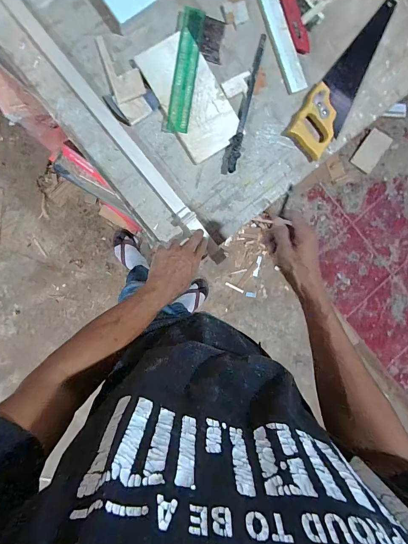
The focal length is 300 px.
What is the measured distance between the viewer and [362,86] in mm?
685

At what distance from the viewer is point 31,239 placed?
1296 mm

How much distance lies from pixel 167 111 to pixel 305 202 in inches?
34.28

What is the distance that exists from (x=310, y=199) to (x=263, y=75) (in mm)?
755

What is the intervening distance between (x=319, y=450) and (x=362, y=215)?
4.270ft

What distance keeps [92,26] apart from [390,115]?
1.341 meters

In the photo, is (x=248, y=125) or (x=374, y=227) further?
(x=374, y=227)

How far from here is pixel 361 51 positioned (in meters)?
0.676

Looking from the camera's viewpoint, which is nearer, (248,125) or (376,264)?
(248,125)

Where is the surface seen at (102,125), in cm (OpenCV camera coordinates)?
(-21.4, -31.0, 60.4)

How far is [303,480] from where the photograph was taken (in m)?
0.231

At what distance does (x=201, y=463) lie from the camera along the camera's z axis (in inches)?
9.00

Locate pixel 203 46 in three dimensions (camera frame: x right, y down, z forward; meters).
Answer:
(-0.001, -0.491, 0.615)

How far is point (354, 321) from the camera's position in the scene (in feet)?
4.543

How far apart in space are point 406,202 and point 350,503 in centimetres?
150.1

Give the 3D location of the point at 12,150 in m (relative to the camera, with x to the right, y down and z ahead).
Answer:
(-0.822, -0.522, 1.225)

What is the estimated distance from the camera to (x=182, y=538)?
0.576 ft

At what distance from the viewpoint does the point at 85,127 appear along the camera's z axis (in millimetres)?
601

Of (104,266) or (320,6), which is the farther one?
(104,266)

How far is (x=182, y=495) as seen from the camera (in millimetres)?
197

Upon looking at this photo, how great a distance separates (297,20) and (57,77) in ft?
1.757
